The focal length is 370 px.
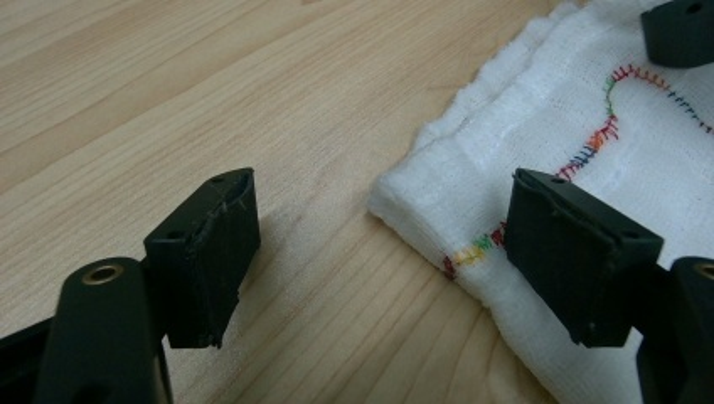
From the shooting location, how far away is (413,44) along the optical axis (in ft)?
0.456

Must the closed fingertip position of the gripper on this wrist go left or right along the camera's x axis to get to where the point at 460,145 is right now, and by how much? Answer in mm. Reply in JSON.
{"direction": "right", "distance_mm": 18}

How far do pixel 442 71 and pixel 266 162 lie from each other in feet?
0.237

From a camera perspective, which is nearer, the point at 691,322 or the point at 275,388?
the point at 691,322

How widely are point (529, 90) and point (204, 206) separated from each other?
0.097 meters

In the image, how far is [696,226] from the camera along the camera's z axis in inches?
3.76

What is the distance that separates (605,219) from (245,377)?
0.281 ft

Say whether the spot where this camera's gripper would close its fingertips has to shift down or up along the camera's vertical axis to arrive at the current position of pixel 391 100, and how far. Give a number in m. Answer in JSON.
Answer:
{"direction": "up", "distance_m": 0.038}

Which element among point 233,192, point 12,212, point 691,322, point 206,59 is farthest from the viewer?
point 206,59

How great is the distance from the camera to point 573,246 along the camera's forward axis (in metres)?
0.069

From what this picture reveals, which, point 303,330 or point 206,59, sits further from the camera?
point 206,59

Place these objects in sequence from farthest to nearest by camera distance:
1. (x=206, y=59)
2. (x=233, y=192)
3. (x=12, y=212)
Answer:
(x=206, y=59) → (x=12, y=212) → (x=233, y=192)

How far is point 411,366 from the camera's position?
0.092m

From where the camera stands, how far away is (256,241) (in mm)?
98

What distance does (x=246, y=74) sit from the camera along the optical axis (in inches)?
5.03

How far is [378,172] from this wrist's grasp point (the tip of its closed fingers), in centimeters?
1.2

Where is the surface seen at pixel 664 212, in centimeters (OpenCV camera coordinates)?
(8.2, 0.3, 9.6)

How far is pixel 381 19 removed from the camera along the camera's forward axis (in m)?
0.144

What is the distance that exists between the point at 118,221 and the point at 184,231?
2.16 inches

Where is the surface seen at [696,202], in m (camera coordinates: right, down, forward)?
(0.092, 0.000, 0.098)

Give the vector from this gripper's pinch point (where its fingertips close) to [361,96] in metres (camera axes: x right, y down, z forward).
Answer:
(-0.008, -0.039, 0.016)

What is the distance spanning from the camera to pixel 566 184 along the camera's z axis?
80mm

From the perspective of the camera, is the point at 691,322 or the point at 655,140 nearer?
the point at 691,322

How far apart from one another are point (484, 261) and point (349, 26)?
0.104 meters

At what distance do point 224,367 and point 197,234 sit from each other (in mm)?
43

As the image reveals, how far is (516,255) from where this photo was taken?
3.39 inches

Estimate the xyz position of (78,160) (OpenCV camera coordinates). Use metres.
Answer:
(-0.085, -0.013, 0.110)
